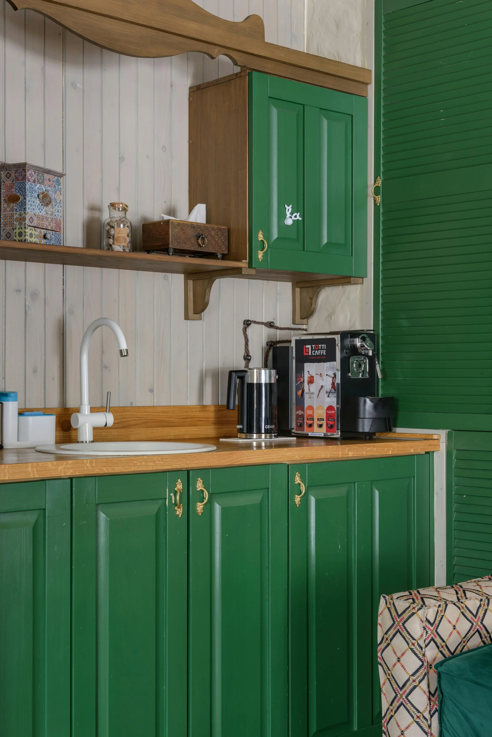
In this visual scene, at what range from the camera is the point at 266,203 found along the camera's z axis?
8.55ft

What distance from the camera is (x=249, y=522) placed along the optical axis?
7.26 ft

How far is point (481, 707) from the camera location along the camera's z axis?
1341mm

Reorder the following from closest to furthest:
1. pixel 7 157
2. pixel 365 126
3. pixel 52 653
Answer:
pixel 52 653 → pixel 7 157 → pixel 365 126

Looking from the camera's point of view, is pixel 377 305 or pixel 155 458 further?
pixel 377 305

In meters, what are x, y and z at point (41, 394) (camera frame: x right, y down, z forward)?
(-0.62, 0.08, 2.43)

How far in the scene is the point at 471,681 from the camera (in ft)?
4.48

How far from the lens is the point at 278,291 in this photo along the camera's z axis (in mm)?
3078

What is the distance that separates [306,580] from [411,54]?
5.98ft

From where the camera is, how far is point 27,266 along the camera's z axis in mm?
2414

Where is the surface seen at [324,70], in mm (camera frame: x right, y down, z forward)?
(263, -1005, 2719)

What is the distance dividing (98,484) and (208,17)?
4.87 feet

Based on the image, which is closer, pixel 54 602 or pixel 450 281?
pixel 54 602

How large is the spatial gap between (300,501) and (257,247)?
2.70 ft

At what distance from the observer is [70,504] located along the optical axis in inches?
74.3

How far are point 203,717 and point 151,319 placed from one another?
4.09 feet

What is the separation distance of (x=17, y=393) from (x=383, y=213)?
4.68ft

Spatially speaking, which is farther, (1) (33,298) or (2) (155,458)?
(1) (33,298)

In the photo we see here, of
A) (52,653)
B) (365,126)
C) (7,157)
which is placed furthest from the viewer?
(365,126)

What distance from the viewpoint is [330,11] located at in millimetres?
3053

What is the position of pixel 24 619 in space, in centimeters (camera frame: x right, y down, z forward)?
(-50, 56, 181)

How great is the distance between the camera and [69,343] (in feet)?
8.20

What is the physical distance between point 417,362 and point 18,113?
1.52m
